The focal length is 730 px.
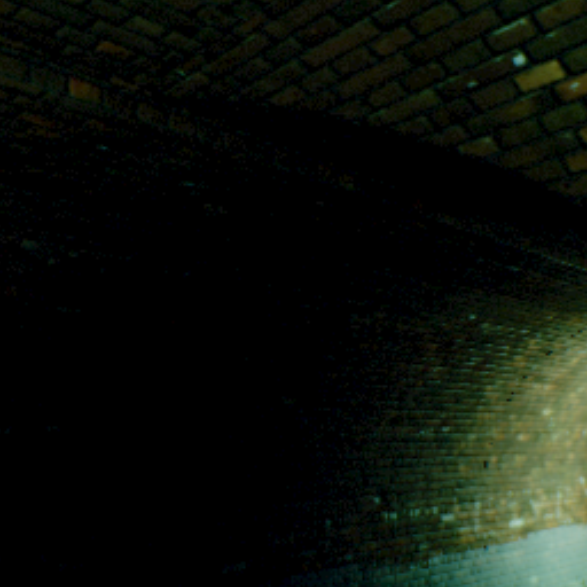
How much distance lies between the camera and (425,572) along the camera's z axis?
8.28 metres

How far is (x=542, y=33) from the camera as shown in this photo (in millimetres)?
2447

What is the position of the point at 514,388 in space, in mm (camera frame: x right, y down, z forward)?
(2569, 1175, 9293)

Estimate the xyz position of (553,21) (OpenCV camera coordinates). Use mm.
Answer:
(760, -813, 2408)

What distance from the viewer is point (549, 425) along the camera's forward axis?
10.5 metres

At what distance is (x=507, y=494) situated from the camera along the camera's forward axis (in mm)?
9831

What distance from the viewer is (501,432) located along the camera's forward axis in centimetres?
956

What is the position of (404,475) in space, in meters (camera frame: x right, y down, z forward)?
(1.15, 2.00, 8.17)

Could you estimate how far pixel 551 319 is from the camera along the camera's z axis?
8.23m

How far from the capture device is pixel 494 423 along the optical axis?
9359 millimetres

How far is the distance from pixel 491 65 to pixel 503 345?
6.08m

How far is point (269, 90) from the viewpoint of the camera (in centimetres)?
283

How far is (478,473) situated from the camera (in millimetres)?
9310

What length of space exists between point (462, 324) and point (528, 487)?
3927 millimetres
